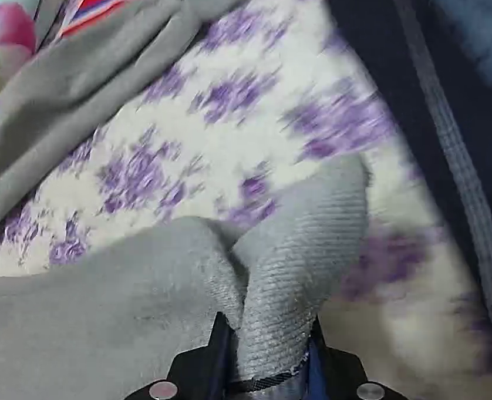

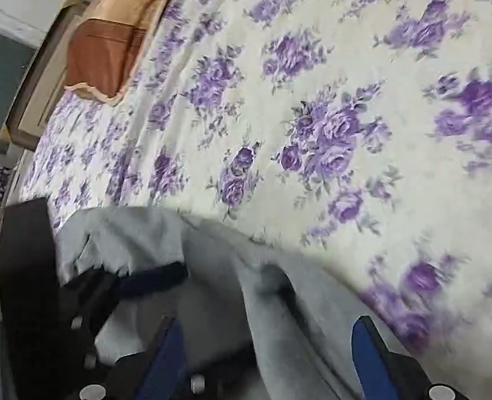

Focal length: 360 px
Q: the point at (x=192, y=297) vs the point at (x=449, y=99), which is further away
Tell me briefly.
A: Looks like the point at (x=192, y=297).
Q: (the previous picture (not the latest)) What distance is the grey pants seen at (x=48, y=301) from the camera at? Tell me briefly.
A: About 22.6 cm from the camera.
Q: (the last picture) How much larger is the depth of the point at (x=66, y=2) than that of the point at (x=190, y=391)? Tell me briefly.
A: The gap is 105.4 cm.
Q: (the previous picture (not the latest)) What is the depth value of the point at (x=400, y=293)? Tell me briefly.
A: About 16.7 cm.
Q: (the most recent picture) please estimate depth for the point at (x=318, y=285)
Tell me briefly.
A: 16.5 cm from the camera.
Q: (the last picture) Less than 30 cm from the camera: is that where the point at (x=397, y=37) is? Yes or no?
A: yes
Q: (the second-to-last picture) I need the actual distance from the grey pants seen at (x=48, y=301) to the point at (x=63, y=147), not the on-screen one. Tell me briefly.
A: The distance is about 15.9 cm.
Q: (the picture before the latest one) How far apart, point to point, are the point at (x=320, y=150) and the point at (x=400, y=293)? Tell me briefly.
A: About 10.0 cm, straight-line.
